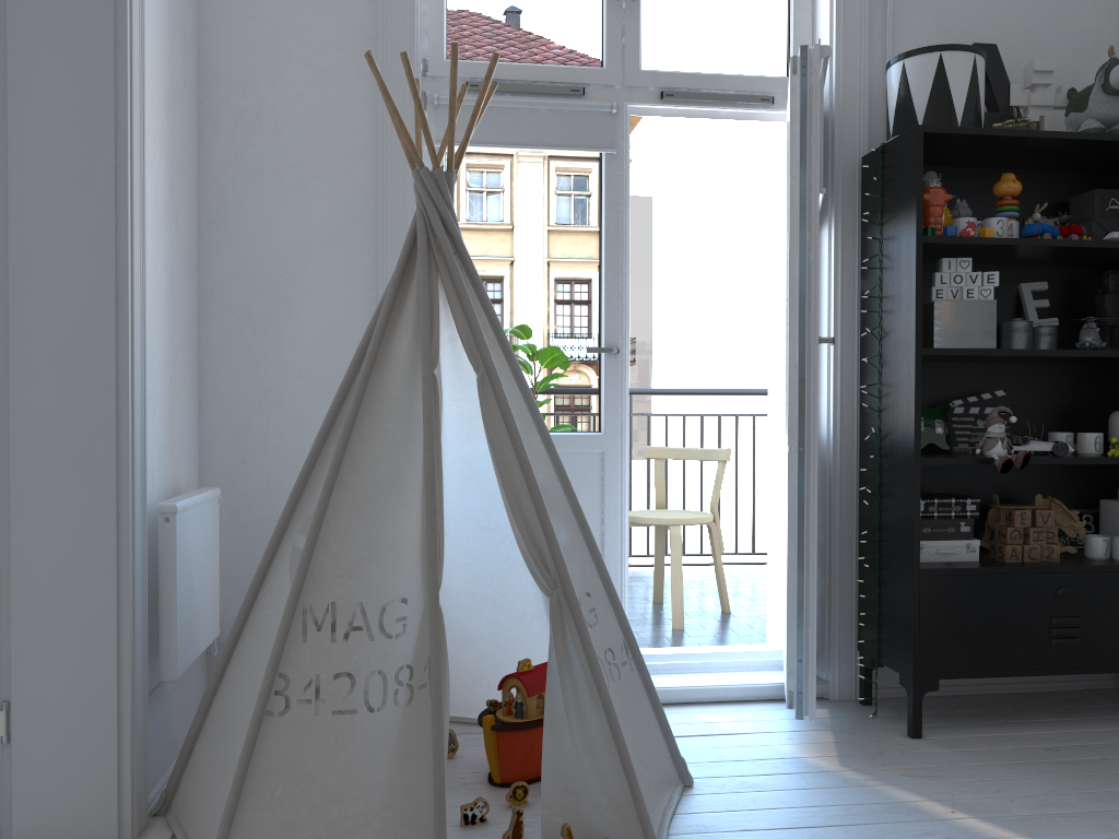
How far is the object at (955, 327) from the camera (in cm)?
277.1
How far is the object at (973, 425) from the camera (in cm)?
295.0
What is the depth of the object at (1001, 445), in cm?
267.5
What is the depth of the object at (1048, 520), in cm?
294.1
